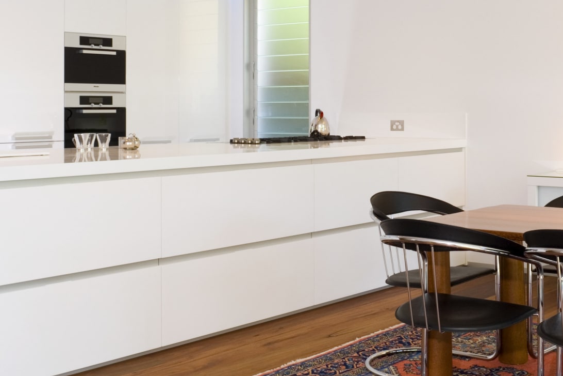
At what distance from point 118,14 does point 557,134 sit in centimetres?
359

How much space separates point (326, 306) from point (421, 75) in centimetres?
244

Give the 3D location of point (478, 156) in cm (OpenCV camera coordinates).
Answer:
(153, -25, 684)

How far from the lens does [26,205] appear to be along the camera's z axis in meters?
3.95

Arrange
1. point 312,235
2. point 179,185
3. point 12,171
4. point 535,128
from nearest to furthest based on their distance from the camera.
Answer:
point 12,171
point 179,185
point 312,235
point 535,128

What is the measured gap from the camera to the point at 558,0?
6273mm

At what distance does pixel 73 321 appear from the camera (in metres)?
4.18

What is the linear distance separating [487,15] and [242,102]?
2613 mm

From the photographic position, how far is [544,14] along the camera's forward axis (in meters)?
6.35

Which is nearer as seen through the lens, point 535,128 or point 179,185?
point 179,185

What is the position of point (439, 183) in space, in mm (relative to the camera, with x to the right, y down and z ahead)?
(1183, -37, 6606)

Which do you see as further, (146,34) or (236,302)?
(146,34)

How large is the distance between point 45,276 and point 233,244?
3.74ft

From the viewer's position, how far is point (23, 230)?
12.9 feet

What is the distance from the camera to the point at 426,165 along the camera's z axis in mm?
6457

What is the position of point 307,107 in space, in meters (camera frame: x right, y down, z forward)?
(0.24, -0.73, 8.05)

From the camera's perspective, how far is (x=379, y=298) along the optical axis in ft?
18.9

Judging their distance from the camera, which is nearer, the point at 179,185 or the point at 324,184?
the point at 179,185

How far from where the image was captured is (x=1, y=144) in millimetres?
6555

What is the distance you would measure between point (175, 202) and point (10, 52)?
2.68 m

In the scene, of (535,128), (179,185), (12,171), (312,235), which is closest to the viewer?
(12,171)

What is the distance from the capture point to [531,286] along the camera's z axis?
420 centimetres

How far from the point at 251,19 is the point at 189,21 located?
68 cm
